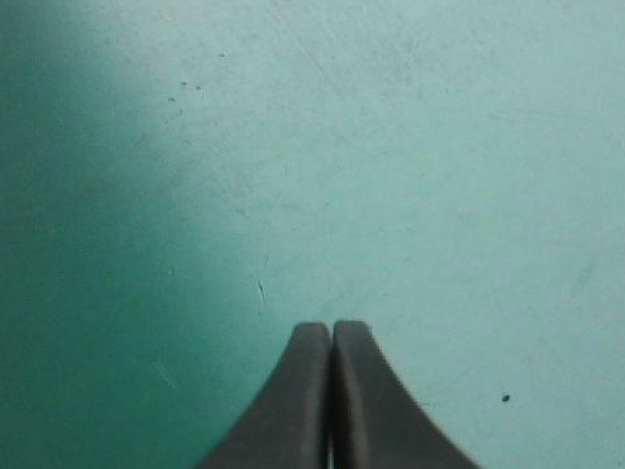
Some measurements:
* **farther from viewpoint the spot at pixel (x=331, y=343) vs the spot at pixel (x=149, y=130):** the spot at pixel (x=149, y=130)
* **range to the spot at pixel (x=9, y=113):** 36.4 centimeters
* **the spot at pixel (x=456, y=442) or the spot at pixel (x=153, y=284) in front:** the spot at pixel (x=456, y=442)
* **viewer distance to the spot at pixel (x=321, y=388):** 9.4 centimeters
* **the spot at pixel (x=240, y=439) depth from viewpoint:** 8.0 centimeters
